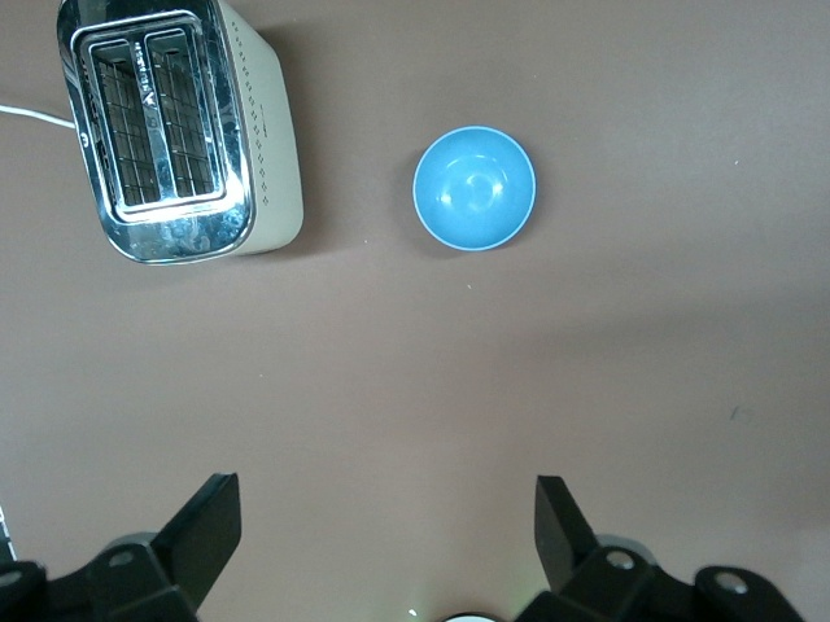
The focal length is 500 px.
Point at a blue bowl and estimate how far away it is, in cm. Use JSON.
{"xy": [474, 187], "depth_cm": 58.9}
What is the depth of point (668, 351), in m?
0.623
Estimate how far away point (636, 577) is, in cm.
9.9
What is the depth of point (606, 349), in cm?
62.8
